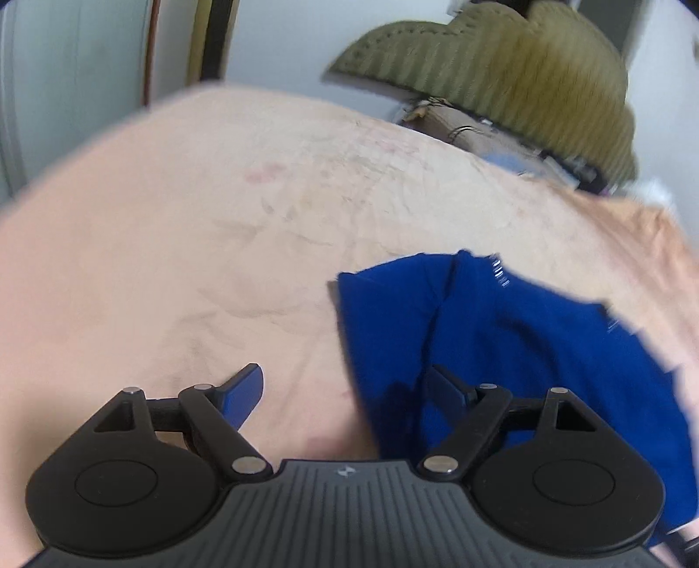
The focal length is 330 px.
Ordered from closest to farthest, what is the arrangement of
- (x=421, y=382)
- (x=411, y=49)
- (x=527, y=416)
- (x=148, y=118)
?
(x=527, y=416) < (x=421, y=382) < (x=148, y=118) < (x=411, y=49)

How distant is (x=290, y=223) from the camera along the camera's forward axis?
0.834ft

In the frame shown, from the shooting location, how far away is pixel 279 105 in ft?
1.520

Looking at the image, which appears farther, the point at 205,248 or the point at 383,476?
the point at 205,248

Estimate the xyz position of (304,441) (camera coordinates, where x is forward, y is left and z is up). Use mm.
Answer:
(144, 20, -72)

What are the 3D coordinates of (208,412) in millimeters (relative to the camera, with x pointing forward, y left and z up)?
(79, 38, -33)

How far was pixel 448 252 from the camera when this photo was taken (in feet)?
0.960

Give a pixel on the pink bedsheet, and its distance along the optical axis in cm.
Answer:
[218,227], 22.6 cm

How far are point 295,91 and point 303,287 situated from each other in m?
1.217

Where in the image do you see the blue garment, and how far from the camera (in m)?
(516, 349), 0.200 m

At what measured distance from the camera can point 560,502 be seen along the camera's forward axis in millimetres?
43

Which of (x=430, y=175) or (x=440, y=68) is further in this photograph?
(x=440, y=68)

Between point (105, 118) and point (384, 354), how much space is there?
3.817 ft

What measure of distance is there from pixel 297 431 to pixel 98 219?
8.46 inches

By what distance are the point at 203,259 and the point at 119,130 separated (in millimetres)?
274

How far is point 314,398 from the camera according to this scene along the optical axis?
16.2 cm

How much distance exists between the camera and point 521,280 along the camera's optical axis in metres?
0.297

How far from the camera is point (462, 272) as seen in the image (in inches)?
9.84

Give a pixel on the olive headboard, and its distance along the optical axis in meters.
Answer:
[502, 65], 1.037 meters

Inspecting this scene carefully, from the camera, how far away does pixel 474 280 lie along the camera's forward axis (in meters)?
0.246
